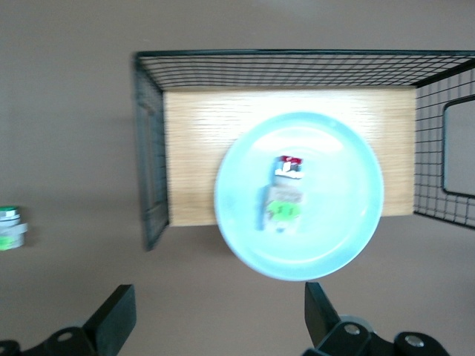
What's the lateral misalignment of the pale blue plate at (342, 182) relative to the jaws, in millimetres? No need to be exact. right by 127 mm
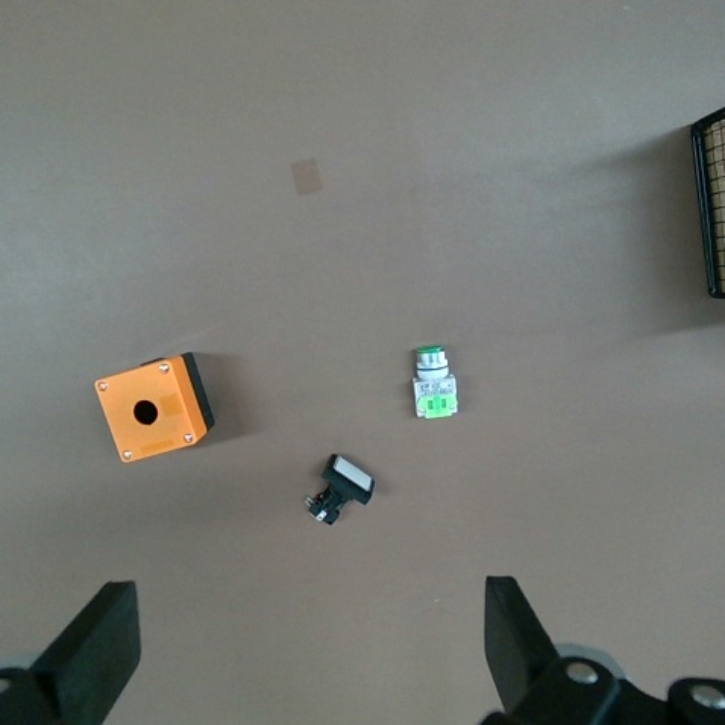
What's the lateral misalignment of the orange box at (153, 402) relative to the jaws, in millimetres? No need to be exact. left by 159 mm
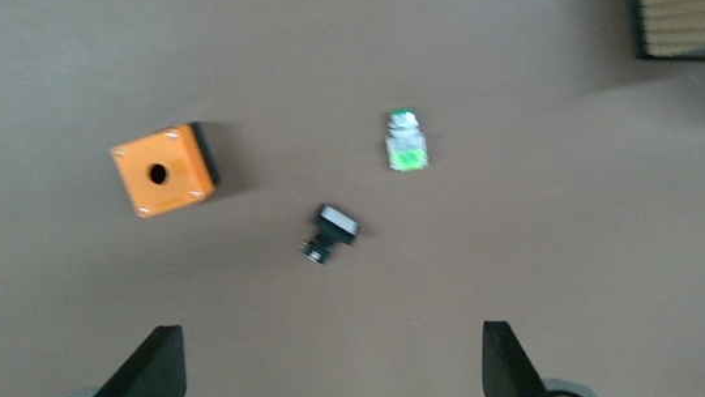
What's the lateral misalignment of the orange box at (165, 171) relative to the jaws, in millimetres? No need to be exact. left by 196 mm
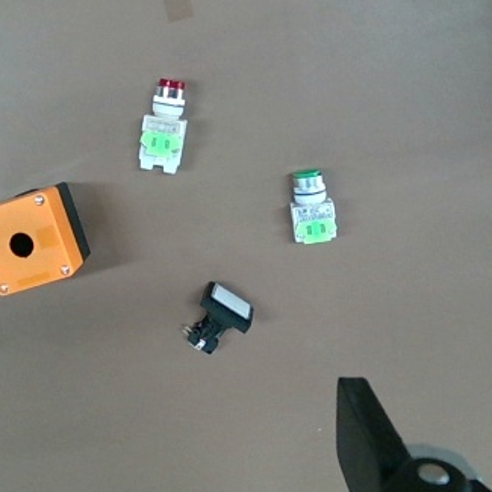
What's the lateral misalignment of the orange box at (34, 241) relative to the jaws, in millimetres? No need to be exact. left by 135 mm
